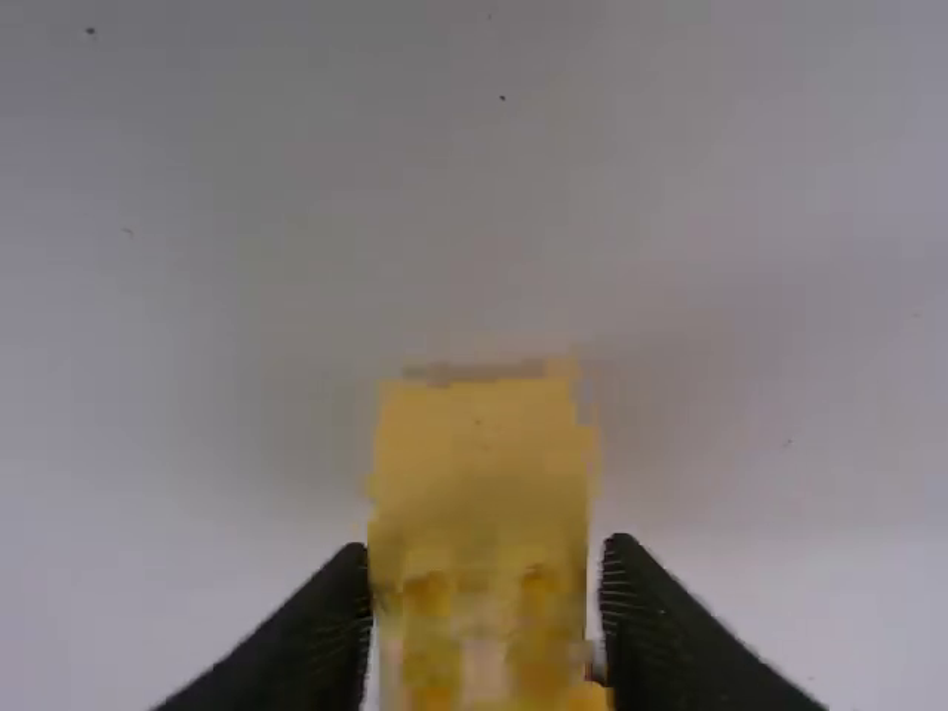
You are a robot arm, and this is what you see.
Question: how far left-right is the yellow block at x=482, y=480 relative to the hand
In cm, please.
Answer: 0.1 cm to the left

Question: How far into the scene is the yellow block at x=482, y=480, counting from the camera? In cm, please.
Answer: 8.3 cm

